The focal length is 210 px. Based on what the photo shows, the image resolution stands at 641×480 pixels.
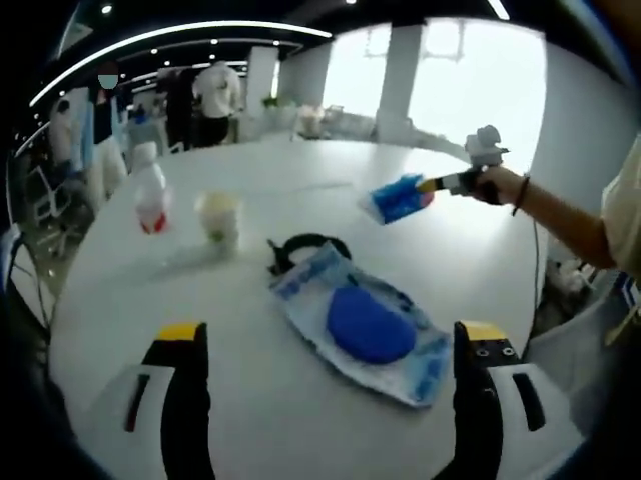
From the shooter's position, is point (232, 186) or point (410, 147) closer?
point (232, 186)

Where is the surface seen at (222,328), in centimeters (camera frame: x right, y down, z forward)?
(-11.5, 10.1, 19.3)

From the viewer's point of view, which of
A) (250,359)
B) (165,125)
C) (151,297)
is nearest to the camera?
(250,359)

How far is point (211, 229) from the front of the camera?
0.250 metres

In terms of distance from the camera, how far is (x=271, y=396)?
145 millimetres

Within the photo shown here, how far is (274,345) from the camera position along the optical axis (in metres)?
0.191

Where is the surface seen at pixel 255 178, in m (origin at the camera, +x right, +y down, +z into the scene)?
(-0.199, -0.153, 0.538)

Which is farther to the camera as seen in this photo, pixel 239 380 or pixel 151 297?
pixel 151 297

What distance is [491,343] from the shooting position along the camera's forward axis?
6.7 centimetres

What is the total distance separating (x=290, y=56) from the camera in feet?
13.807

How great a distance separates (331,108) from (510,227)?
2.830 m

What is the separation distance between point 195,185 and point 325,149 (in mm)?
626

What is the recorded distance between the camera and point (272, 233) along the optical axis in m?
0.347

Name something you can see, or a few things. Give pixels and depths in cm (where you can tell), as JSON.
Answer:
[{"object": "red label", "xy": [153, 222], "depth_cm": 19.9}, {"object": "blue plastic bag", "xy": [399, 198], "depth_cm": 37.7}, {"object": "white table", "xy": [300, 420]}, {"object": "pale cup", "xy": [220, 220], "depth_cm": 24.7}, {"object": "black cable coil", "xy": [305, 245]}]

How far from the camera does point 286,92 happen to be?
470.1cm

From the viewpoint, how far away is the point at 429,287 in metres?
0.287

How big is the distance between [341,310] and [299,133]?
301.6 centimetres

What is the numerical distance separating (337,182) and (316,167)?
0.136 meters
